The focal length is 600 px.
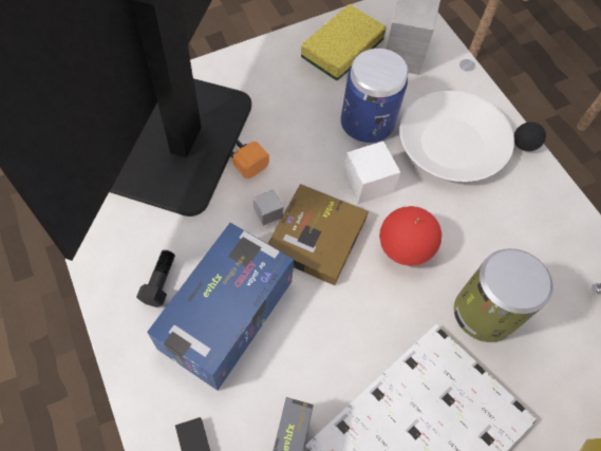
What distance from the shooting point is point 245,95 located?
2.905ft

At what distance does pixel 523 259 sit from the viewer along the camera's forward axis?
0.670 meters

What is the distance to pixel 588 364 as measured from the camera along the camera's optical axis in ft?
2.409

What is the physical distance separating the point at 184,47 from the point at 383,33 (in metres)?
0.364

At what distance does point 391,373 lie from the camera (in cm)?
70.3

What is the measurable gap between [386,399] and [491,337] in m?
0.143

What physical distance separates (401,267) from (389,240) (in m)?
0.057

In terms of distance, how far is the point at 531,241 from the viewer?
2.644 feet

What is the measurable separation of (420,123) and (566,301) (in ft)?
0.987

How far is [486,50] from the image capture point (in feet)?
6.628

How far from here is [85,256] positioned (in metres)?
0.765

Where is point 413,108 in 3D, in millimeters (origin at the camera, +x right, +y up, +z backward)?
(156, 164, -870)

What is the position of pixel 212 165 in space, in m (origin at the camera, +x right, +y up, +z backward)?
(-0.121, 0.083, -0.827)

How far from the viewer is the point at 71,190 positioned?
588mm

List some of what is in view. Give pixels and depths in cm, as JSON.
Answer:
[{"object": "jar", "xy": [374, 95], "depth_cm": 77.7}, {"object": "bolt", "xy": [156, 281], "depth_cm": 72.7}, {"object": "block", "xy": [267, 207], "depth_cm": 77.7}]
